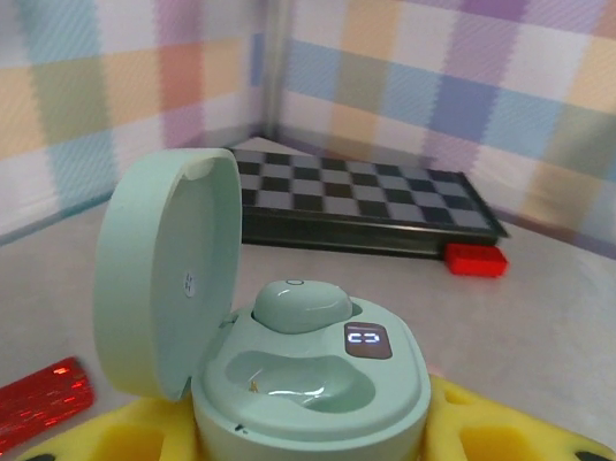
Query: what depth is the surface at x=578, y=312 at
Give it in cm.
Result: Roughly 49.1cm.
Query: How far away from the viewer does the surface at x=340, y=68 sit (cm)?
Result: About 76.8cm from the camera.
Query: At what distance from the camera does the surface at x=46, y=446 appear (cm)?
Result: 6.3cm, roughly.
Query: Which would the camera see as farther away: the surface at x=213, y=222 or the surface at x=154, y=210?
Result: I think the surface at x=213, y=222.
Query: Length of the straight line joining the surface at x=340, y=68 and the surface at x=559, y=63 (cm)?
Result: It comes to 33.0cm.
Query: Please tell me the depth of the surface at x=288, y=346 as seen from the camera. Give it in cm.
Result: Approximately 8.3cm.
